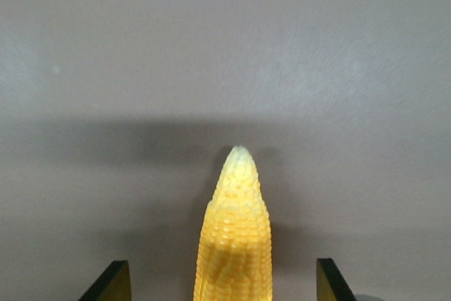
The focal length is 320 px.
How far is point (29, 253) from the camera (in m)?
0.213
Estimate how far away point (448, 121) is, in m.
0.195
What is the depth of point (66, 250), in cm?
21.2
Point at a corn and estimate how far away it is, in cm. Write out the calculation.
Location: (232, 289)
Edges: (199, 244), (270, 246)
Size in the image = √((270 - 199)² + (246 - 244)²) = 71 px
Real size ≈ 4.0 cm
Distance = focal length × real size / size in the image = 320 × 4.0 / 71 = 18.0 cm
